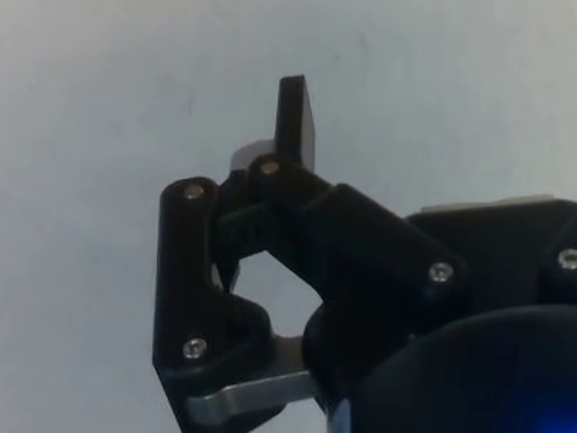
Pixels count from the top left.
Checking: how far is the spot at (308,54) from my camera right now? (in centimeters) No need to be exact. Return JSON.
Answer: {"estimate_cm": 45}
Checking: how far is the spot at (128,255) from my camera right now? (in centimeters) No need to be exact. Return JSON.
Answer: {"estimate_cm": 55}
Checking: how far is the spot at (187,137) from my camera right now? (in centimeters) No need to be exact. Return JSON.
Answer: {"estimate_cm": 49}
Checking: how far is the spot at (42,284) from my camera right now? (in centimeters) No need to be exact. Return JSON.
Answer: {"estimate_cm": 57}
